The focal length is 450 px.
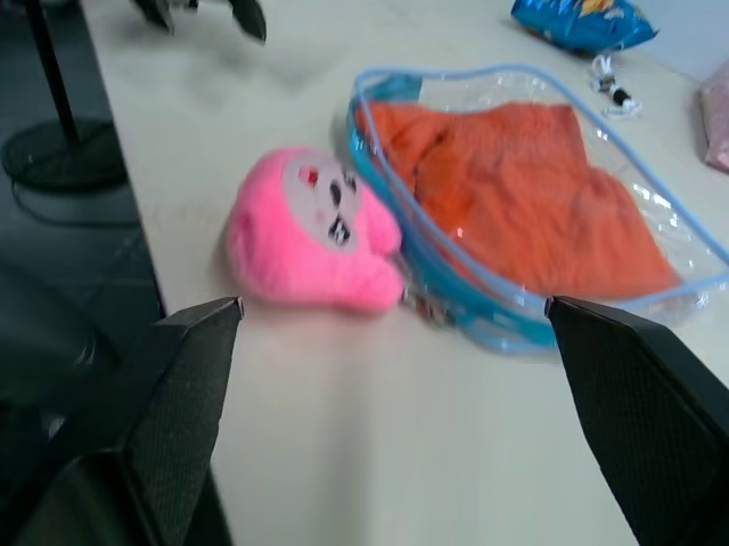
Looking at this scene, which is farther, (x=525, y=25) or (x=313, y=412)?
(x=525, y=25)

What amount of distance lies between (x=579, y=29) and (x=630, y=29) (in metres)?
0.072

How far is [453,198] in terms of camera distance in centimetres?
30.2

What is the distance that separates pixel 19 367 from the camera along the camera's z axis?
0.392m

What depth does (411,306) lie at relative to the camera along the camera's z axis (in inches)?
10.34

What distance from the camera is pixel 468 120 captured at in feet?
1.238

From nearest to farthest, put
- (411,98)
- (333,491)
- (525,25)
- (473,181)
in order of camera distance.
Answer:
(333,491), (473,181), (411,98), (525,25)

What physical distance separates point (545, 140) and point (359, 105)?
15.9 centimetres

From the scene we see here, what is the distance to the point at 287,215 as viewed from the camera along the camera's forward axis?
0.212 meters

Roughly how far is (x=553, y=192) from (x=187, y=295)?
25.7 centimetres

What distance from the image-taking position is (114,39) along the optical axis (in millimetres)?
423

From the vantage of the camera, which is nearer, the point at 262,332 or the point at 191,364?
the point at 191,364

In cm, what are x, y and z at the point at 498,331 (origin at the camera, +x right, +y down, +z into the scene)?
(7.6, 3.5, 25.3)

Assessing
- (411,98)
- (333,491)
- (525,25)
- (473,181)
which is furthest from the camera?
(525,25)

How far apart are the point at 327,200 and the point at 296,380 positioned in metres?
0.091

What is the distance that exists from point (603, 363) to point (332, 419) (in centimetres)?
15.0

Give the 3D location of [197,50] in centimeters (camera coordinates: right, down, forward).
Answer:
(-16.3, -21.7, 43.9)

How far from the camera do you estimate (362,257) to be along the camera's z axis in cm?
23.1

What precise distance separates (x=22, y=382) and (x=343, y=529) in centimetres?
38.2

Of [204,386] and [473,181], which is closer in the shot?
[204,386]

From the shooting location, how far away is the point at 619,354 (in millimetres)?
76

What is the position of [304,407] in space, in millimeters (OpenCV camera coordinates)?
(-27, 64, 209)

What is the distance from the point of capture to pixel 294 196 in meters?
0.219
